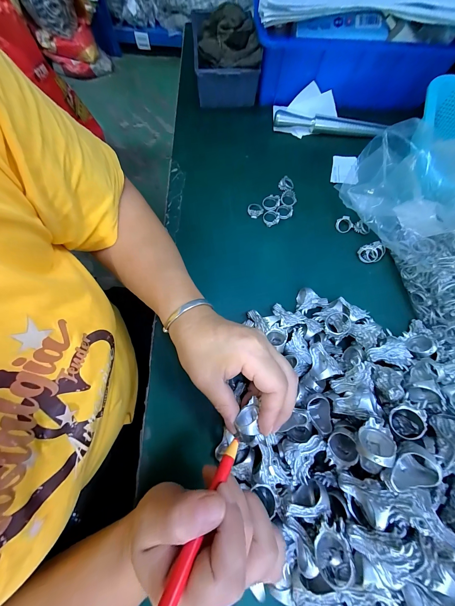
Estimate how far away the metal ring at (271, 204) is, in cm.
32.4
